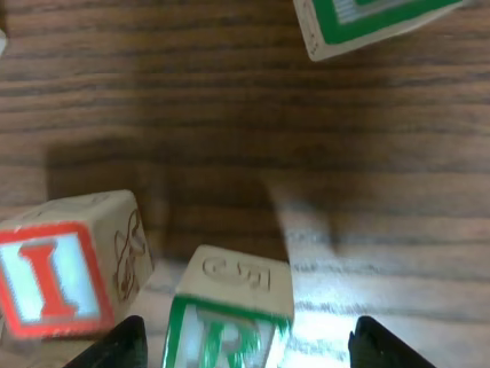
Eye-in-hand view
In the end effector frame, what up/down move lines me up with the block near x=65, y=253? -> Go 2.3 centimeters up.
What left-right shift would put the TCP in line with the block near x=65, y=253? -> It comes to 4.2 centimeters to the left.
